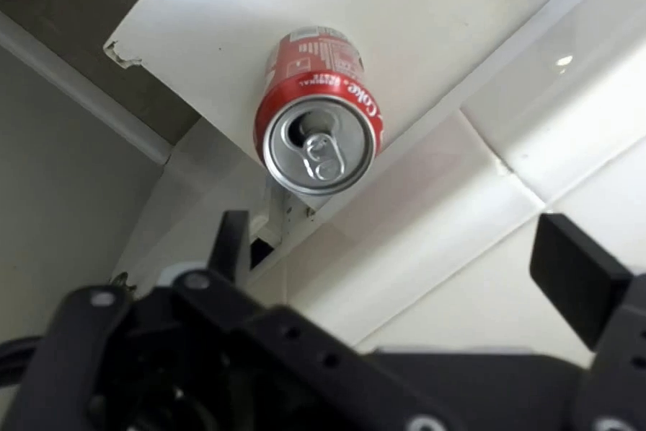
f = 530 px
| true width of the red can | 2.4 inches |
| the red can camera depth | 10.3 inches |
